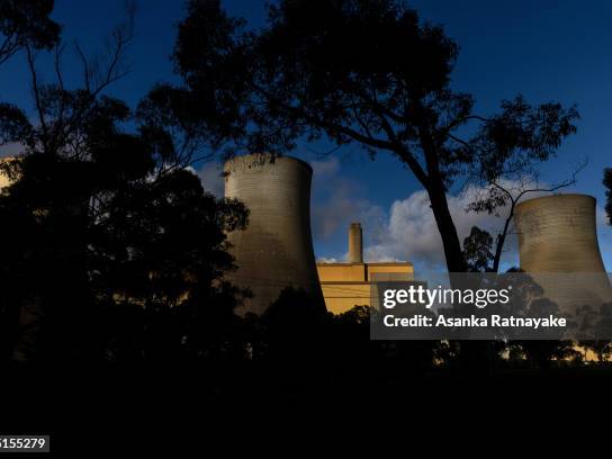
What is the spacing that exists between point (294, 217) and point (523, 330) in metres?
12.9

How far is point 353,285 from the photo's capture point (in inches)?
1572

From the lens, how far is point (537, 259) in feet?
101

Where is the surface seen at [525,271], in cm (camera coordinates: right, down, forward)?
(1293, 248, 3060)

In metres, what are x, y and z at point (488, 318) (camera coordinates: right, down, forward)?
(8.37, 4.10, 23.84)

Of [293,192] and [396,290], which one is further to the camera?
[396,290]

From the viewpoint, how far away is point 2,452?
4.92 meters

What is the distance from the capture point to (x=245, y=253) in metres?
22.8

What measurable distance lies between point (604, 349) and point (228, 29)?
29775 mm

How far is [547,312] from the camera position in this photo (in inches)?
1054

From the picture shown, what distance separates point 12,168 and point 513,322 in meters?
22.1

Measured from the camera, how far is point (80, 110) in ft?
43.5

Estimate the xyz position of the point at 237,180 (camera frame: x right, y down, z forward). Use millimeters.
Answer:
(-3147, -2259, 24060)

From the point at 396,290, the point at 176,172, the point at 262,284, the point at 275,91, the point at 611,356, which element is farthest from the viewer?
the point at 611,356

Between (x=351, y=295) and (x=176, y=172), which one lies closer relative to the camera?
(x=176, y=172)

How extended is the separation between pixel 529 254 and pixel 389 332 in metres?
13.8

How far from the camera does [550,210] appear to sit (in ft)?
99.1

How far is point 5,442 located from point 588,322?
30672 millimetres

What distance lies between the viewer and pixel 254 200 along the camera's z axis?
23135 millimetres

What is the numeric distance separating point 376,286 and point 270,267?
17.4 meters

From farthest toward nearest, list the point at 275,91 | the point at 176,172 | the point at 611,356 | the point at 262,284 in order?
the point at 611,356
the point at 262,284
the point at 176,172
the point at 275,91

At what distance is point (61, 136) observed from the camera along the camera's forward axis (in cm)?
1285

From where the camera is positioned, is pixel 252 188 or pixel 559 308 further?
pixel 559 308
